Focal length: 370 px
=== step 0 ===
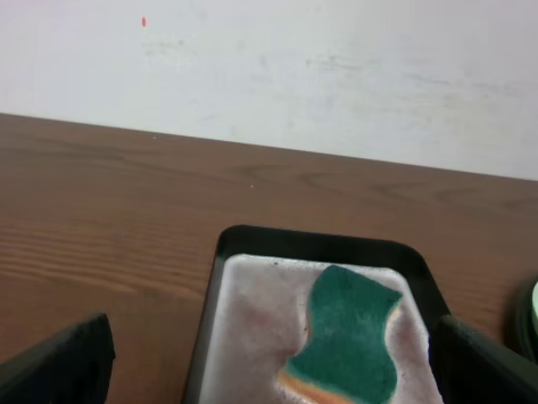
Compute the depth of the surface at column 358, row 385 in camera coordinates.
23.2 centimetres.
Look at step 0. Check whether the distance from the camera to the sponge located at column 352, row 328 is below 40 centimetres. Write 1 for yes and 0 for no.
1
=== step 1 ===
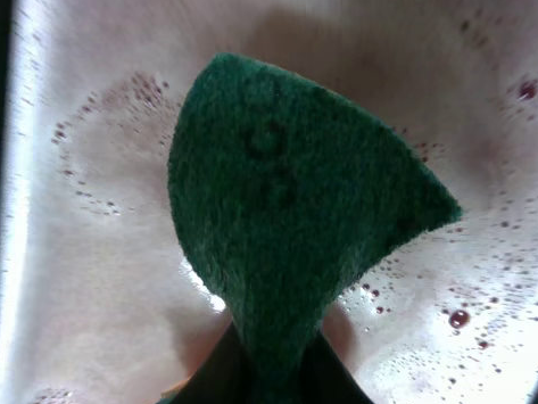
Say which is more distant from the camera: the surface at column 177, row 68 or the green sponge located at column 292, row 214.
The surface at column 177, row 68.
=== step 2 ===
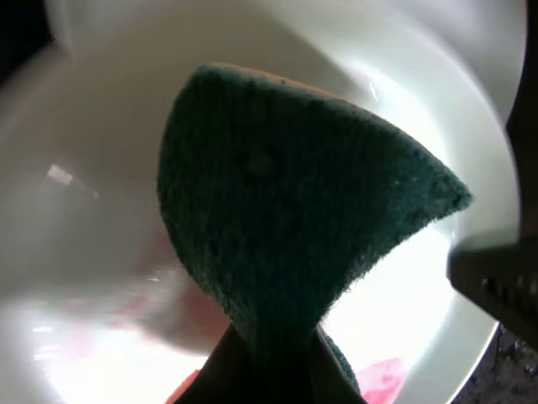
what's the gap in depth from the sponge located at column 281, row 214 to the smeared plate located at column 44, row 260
3.5 centimetres.
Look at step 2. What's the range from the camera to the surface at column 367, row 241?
7.9 centimetres.
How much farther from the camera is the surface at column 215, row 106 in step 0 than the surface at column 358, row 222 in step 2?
47.4 centimetres.
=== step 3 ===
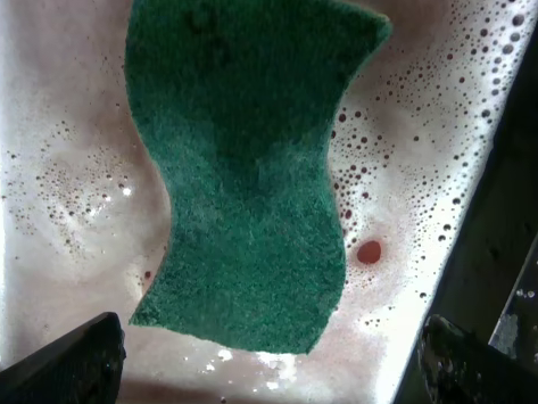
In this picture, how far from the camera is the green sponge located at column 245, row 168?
10.8 centimetres.
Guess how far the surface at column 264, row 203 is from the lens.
11.1 centimetres.
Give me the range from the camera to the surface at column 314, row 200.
11.4 centimetres.
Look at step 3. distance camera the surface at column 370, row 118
12.7 centimetres.
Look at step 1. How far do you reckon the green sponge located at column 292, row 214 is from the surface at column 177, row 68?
5.7 centimetres.
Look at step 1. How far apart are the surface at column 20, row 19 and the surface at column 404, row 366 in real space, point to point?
15.3 centimetres.
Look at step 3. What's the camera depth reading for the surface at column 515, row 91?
12.4 centimetres.
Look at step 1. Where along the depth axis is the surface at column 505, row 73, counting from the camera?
9.7 centimetres.
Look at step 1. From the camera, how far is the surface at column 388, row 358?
11.9 centimetres.
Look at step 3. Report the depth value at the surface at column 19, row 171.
12.7 centimetres.
